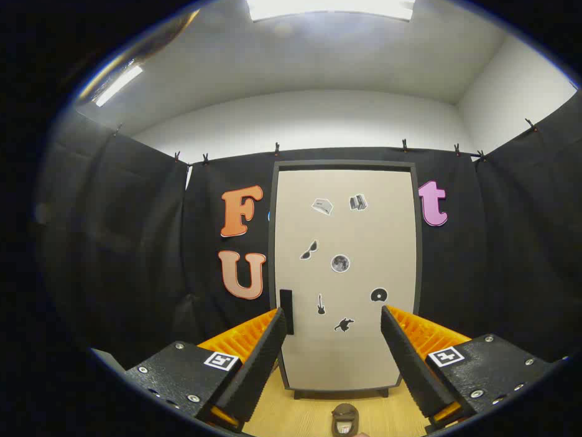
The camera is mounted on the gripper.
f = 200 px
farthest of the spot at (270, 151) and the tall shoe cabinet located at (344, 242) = The spot at (270, 151).
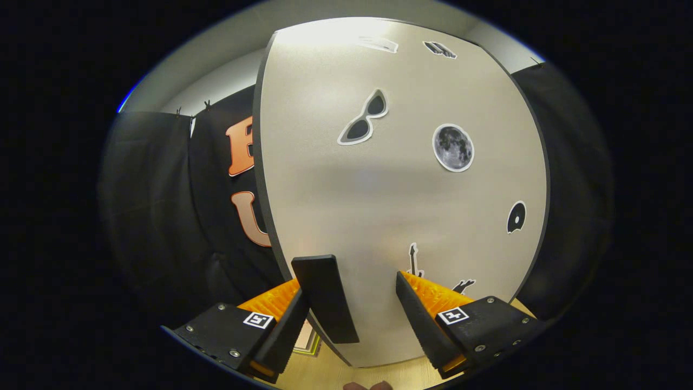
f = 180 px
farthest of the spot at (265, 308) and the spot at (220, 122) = The spot at (220, 122).
